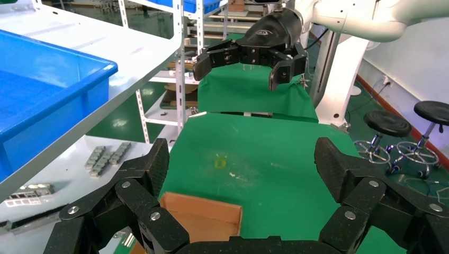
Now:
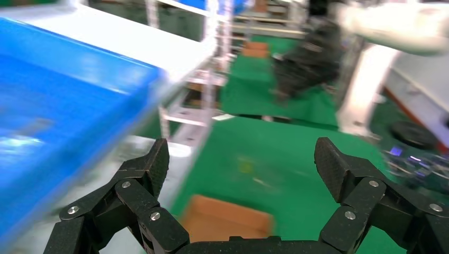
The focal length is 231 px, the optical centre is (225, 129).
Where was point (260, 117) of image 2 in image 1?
[240, 113]
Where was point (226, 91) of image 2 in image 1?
[202, 89]
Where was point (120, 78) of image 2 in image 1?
[76, 76]
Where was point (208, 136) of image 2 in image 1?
[182, 134]
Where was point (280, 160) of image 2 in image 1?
[255, 153]
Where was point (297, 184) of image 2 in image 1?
[272, 176]
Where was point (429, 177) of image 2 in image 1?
[403, 163]
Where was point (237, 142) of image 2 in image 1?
[212, 138]
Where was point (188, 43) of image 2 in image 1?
[158, 40]
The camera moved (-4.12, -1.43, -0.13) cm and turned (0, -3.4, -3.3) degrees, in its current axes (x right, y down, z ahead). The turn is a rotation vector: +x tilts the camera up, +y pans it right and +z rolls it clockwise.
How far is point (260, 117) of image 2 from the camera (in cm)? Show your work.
Same point in image 1: (240, 113)
Lens distortion: small
Without the rotation = (240, 113) rotated by (0, 3.4, 3.3) degrees = (255, 114)
Shift in x = 255 − 260 = -5 px, too small to triangulate
Depth ≈ 156.0 cm
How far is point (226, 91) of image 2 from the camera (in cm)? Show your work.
Same point in image 1: (202, 89)
Lens distortion: small
Without the rotation = (202, 89) rotated by (0, 3.4, 3.3) degrees = (218, 88)
Shift in x = 218 − 226 = -8 px, too small to triangulate
Depth ≈ 143.7 cm
